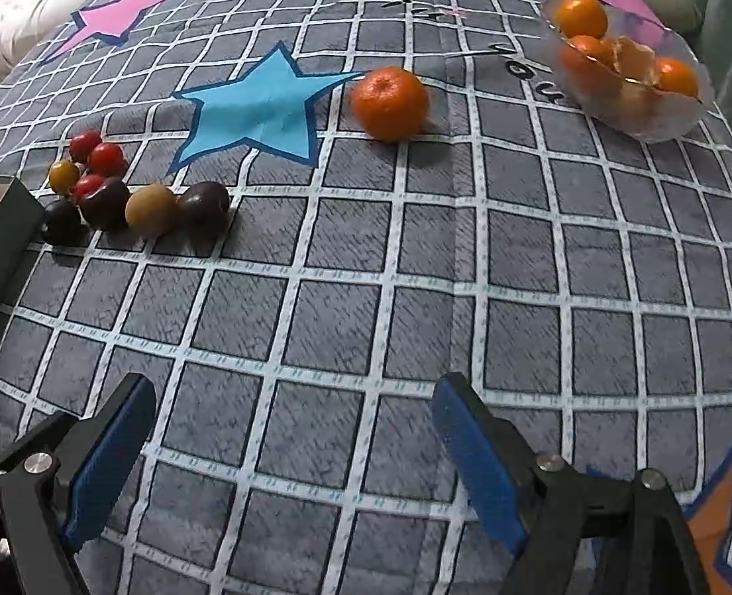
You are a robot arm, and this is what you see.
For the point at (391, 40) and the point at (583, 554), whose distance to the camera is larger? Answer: the point at (391, 40)
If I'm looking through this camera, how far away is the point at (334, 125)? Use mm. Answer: about 209 mm
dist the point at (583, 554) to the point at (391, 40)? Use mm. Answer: about 305 mm
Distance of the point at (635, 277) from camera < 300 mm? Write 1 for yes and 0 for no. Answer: 1
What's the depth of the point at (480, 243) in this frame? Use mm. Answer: about 172 mm
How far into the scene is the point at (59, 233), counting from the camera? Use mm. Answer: about 172 mm
